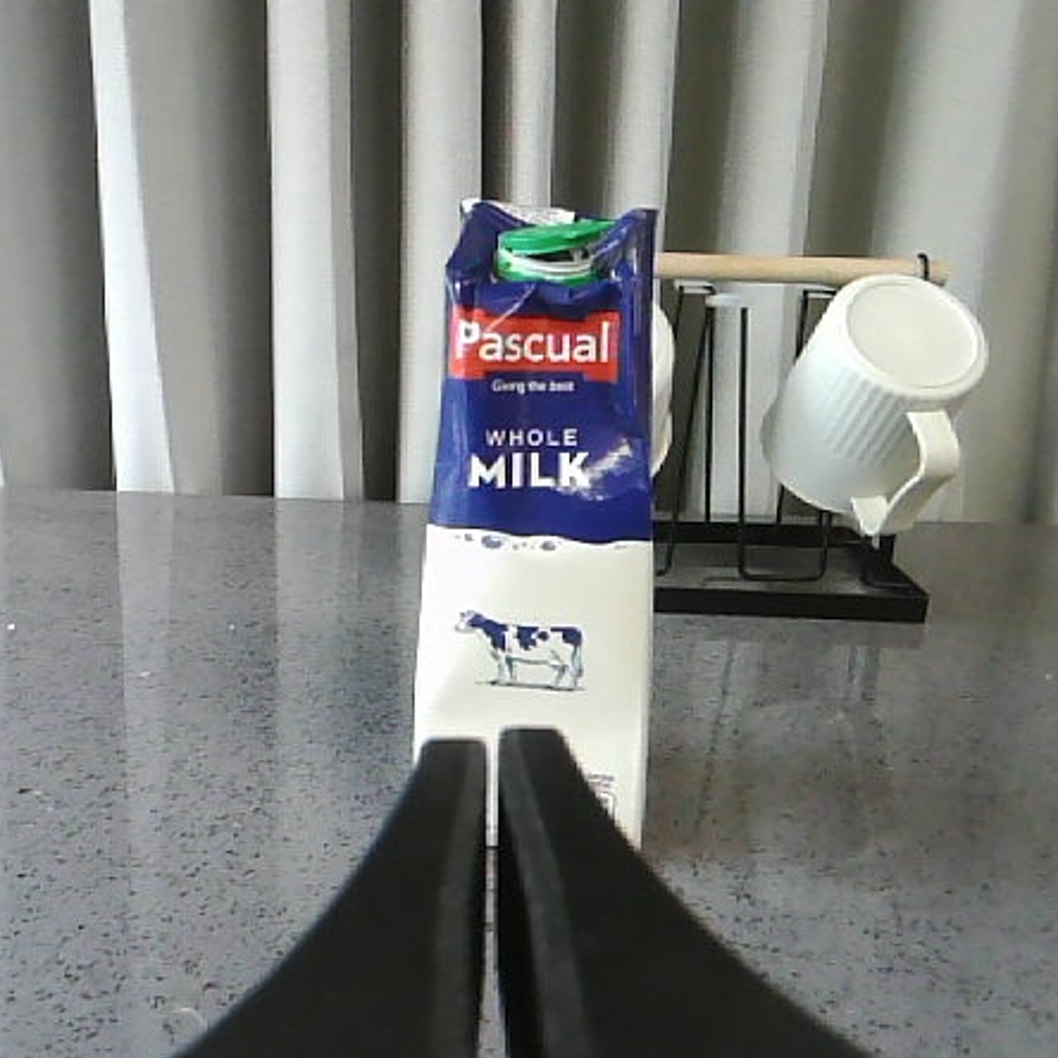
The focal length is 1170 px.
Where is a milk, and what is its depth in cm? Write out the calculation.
Position in the image: (537, 537)
Edge pixels: (430, 516), (652, 527)
Span in the image = √((652 − 430)² + (527 − 516)²) = 222 px
Real span ≈ 6.4 cm
Distance from the camera = focal length × real span ÷ span in the image = 1170 × 6.4 ÷ 222 = 33.7 cm
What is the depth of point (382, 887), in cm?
8.5
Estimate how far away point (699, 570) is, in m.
0.652
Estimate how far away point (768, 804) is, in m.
0.410
